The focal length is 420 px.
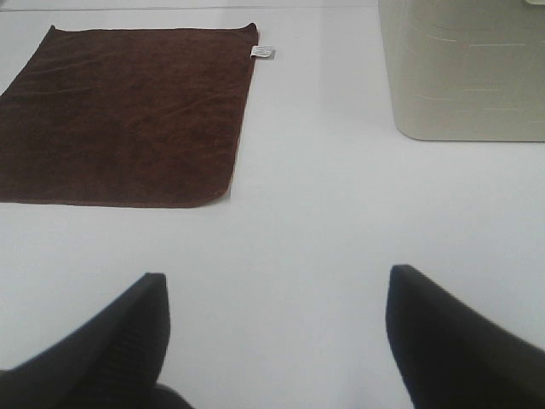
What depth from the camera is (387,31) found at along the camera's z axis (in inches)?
21.18

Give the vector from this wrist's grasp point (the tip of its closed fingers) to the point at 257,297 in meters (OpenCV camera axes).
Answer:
(-0.013, 0.063, 0.251)

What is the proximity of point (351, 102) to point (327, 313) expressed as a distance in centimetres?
27.5

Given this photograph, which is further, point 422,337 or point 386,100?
point 386,100

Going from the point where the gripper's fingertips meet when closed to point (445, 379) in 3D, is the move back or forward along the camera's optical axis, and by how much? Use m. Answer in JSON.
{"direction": "back", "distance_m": 0.034}

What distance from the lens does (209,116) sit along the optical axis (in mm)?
525

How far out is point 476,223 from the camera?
1.314 ft

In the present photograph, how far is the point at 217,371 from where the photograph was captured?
335 millimetres

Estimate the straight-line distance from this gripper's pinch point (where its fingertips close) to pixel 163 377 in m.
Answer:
0.258

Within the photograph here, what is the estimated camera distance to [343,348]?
0.339m

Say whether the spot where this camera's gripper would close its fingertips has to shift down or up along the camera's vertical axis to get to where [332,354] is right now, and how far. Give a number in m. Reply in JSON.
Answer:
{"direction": "down", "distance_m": 0.098}

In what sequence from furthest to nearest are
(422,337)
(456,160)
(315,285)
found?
(456,160) > (315,285) > (422,337)

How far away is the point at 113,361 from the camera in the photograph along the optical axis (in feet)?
0.273

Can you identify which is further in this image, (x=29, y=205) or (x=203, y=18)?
(x=203, y=18)

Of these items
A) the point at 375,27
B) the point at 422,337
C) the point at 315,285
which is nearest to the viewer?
the point at 422,337

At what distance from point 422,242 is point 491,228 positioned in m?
0.065

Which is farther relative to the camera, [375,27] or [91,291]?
[375,27]

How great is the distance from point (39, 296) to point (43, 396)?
0.369m

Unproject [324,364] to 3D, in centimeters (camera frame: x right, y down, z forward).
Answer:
(4.0, 13.5, 33.2)

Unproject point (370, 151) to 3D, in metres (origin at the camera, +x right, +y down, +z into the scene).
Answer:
(0.108, -0.043, 0.472)

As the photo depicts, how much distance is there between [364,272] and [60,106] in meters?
0.426

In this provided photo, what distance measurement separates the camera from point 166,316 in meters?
0.116

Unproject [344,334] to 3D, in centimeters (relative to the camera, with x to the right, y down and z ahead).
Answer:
(5.8, 11.7, 34.6)

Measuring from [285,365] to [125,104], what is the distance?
0.377 m

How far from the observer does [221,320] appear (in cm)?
36.1

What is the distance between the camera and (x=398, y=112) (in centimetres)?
46.9

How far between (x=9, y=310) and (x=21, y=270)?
0.131 ft
